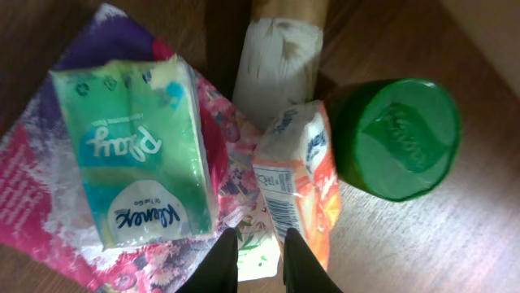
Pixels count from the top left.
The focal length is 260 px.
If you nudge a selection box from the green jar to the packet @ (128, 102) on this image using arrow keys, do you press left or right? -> Left.
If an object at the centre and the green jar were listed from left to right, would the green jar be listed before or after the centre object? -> After.
